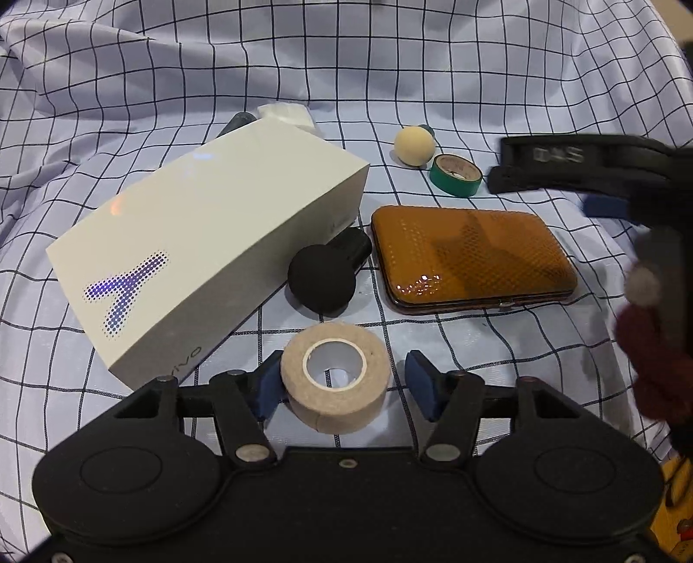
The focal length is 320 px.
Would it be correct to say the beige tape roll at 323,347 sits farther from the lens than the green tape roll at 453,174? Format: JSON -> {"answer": "no"}
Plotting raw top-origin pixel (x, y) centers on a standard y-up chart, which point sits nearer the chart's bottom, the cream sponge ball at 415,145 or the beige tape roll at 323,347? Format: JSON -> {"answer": "the cream sponge ball"}
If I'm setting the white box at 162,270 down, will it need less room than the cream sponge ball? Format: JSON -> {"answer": "no"}
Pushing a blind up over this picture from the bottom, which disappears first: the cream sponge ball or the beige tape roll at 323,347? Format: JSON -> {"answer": "the beige tape roll"}
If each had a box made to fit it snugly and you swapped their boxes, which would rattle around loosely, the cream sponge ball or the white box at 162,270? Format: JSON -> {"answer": "the cream sponge ball"}
